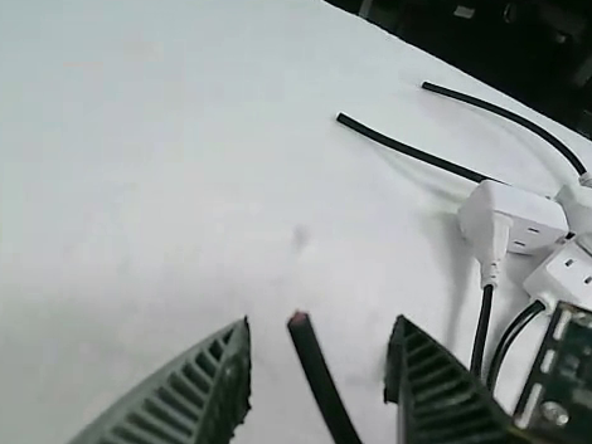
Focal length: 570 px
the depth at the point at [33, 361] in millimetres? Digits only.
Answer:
209
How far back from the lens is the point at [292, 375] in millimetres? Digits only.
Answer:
230
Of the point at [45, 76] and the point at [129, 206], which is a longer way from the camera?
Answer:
point at [45, 76]
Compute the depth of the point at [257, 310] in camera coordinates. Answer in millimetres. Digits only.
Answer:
248
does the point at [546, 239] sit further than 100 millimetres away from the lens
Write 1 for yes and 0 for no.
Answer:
1
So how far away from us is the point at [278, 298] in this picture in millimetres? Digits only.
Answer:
255
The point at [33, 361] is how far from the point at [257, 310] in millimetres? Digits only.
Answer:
90
